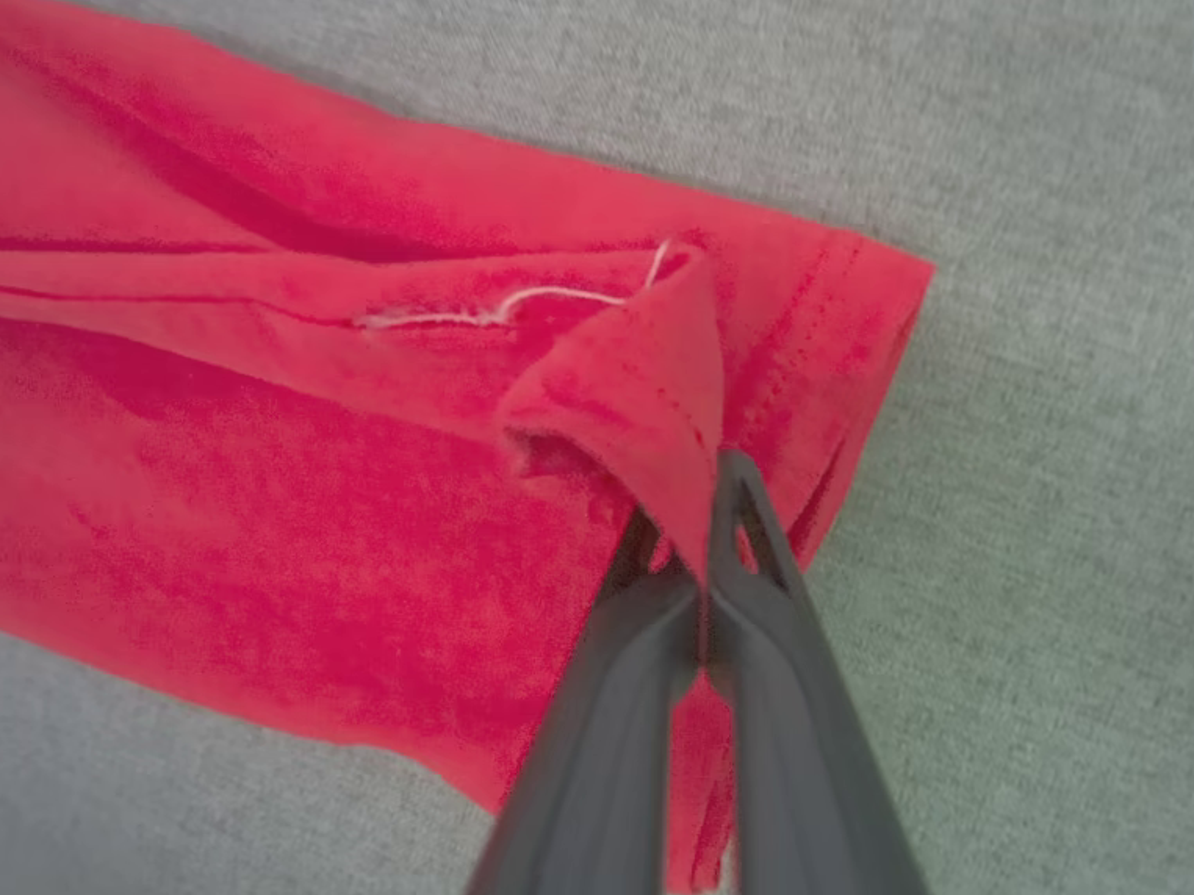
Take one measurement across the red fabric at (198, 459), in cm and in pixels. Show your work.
Physical size ≈ 12.1 cm
Endpoints: (133, 679), (311, 87)
Apparent size = √((311 − 133)² + (679 − 87)²) = 618 px
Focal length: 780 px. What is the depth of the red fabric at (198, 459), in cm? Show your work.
Distance = focal length × physical size ÷ apparent size = 780 × 12.1 ÷ 618 = 15.3 cm
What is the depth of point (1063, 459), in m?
0.13
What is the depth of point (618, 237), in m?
0.13
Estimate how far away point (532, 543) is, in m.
0.14
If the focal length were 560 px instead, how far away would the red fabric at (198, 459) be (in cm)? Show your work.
Distance = focal length × physical size ÷ apparent size = 560 × 12.1 ÷ 618 = 11.0 cm
